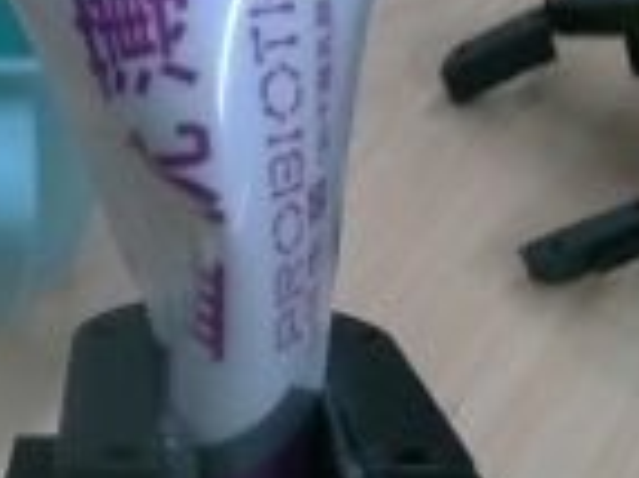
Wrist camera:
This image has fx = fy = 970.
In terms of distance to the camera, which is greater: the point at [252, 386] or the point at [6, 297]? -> The point at [6, 297]
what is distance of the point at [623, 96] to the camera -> 428 mm
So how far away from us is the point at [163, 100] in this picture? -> 72 mm
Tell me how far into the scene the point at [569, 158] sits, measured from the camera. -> 392 mm
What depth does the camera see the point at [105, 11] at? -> 70 mm
